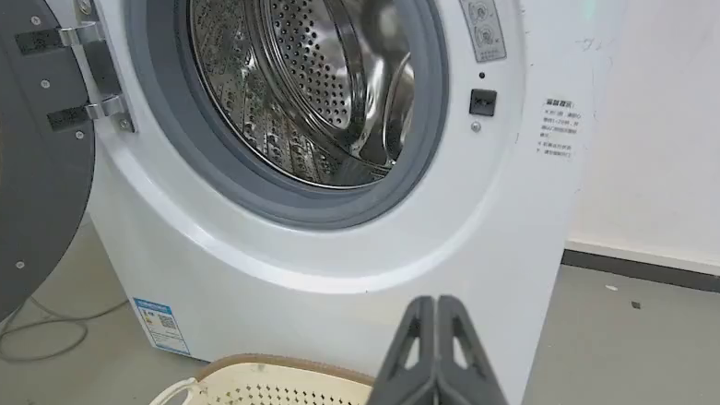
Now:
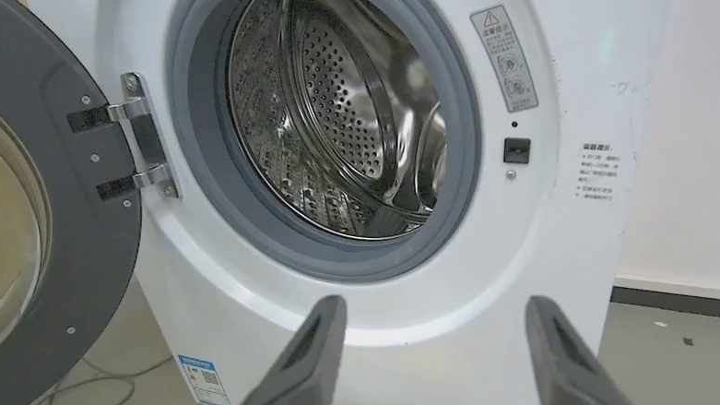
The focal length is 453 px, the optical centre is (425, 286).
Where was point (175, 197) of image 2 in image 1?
[131, 132]
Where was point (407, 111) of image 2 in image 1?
[378, 60]
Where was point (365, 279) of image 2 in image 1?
[327, 226]
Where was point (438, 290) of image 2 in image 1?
[399, 240]
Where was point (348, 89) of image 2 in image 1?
[318, 32]
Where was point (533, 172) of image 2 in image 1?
[497, 126]
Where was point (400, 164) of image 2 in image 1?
[368, 116]
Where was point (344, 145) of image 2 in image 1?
[311, 91]
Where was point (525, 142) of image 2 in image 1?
[491, 94]
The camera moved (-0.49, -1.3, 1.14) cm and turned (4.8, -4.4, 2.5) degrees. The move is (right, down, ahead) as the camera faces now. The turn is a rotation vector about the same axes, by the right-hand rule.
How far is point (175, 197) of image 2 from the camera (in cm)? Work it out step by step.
Same point in image 1: (131, 132)
Lens distortion: small
Without the rotation = (131, 132) rotated by (-4.8, 4.4, -2.5) degrees = (179, 190)
Parallax in y = 190 − 197 = -7 px, too small to triangulate
Estimated depth ≈ 54.4 cm
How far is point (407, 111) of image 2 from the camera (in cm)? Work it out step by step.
Same point in image 1: (378, 60)
Lens distortion: small
Without the rotation = (378, 60) rotated by (-4.8, 4.4, -2.5) degrees = (405, 108)
Parallax in y = 108 − 111 = -3 px, too small to triangulate
Estimated depth ≈ 77.9 cm
